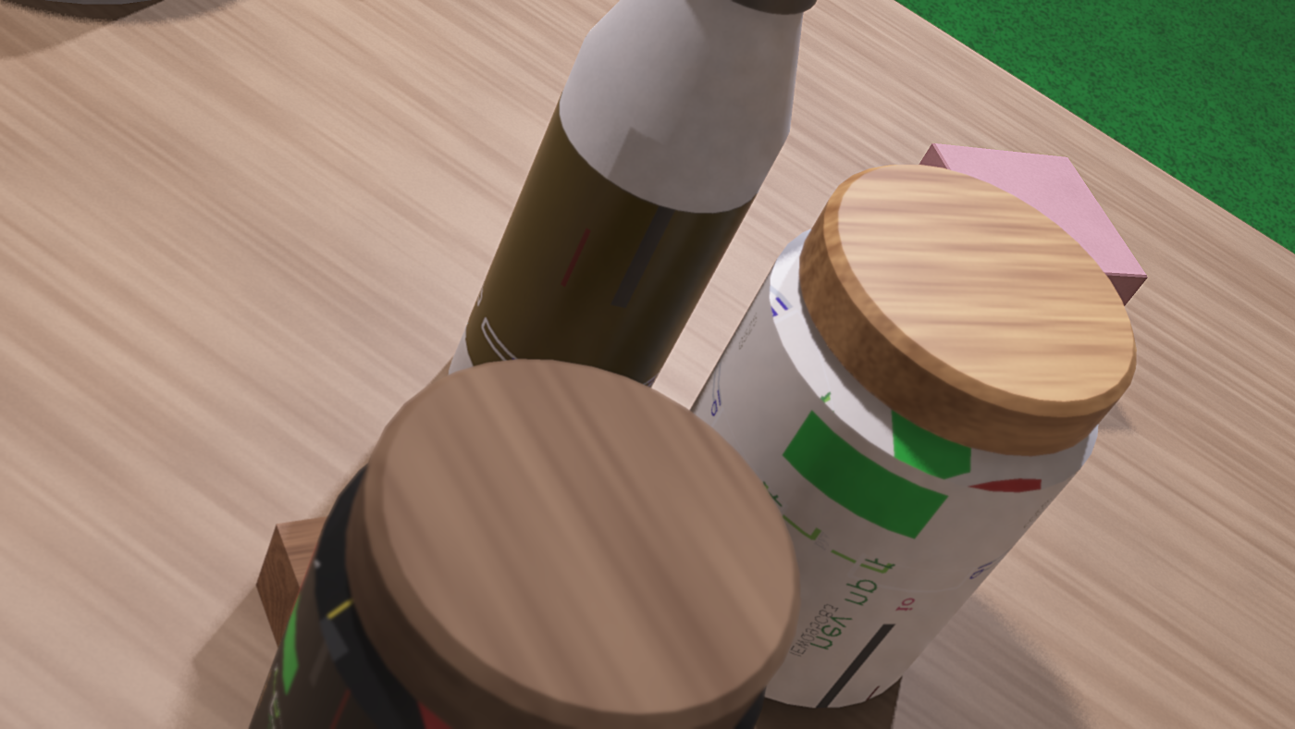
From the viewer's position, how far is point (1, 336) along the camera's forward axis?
333 mm

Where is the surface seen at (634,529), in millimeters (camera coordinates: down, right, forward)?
(23, -2, 224)

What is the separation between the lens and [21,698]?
0.921 ft

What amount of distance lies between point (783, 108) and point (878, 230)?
32 mm

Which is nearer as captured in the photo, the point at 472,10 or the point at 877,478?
the point at 877,478

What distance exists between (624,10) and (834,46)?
25.7 cm

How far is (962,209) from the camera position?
0.31 meters

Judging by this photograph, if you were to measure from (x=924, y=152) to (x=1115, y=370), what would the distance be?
0.782 feet

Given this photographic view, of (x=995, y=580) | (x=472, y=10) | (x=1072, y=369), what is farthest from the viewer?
(x=472, y=10)

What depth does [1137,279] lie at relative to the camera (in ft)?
1.39

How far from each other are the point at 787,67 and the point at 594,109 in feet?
0.12

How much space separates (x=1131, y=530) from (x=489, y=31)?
0.768ft

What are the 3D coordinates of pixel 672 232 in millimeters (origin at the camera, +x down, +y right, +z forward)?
(-26, 5, 313)

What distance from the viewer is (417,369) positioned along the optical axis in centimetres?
37.0

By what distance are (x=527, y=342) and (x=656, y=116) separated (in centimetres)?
6.6

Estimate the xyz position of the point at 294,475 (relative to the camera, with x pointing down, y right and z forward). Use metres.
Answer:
(0.024, -0.075, 0.336)

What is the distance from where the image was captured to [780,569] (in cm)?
22.9

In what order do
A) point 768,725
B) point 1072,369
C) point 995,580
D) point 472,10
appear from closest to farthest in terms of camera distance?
point 1072,369
point 768,725
point 995,580
point 472,10

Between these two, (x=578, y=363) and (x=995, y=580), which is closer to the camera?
(x=578, y=363)

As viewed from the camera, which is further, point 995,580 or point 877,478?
point 995,580

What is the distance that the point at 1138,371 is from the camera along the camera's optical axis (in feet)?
1.57

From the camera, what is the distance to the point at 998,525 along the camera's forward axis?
29.8 cm

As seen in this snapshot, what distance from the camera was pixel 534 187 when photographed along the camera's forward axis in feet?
1.07
